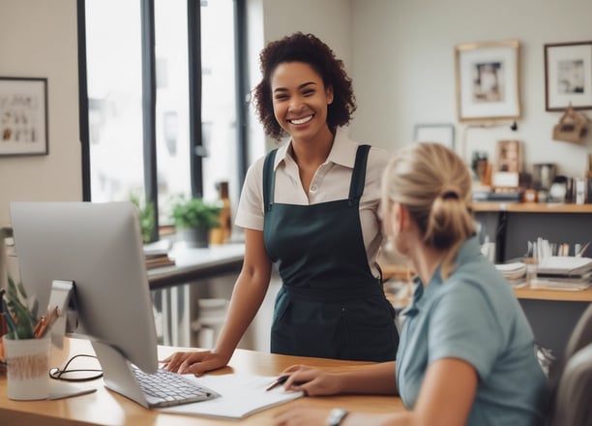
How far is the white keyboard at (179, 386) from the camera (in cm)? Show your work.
Edge pixels: (135, 379), (219, 395)
Actual size ≈ 19.1 cm
Apparent size = sqrt((219 - 135)^2 + (395 - 379)^2) = 86 px
Focal length ≈ 840 px
Depth = focal length * actual size / apparent size = 840 * 19.1 / 86 = 186.6 cm
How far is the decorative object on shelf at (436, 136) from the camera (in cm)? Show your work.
Edge pixels: (413, 136), (455, 136)
Actual size ≈ 29.3 cm
Apparent size = 455 - 413 = 42 px
Depth = focal length * actual size / apparent size = 840 * 29.3 / 42 = 586.0 cm
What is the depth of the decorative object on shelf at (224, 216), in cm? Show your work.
Edge pixels: (224, 181), (219, 244)
Actual size ≈ 36.6 cm
Apparent size = sqrt((224 - 219)^2 + (244 - 181)^2) = 63 px
Depth = focal length * actual size / apparent size = 840 * 36.6 / 63 = 488.0 cm
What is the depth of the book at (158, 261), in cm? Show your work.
Edge pixels: (145, 265), (174, 261)
Actual size ≈ 13.2 cm
Apparent size = sqrt((174 - 145)^2 + (265 - 261)^2) = 29 px
Depth = focal length * actual size / apparent size = 840 * 13.2 / 29 = 382.3 cm
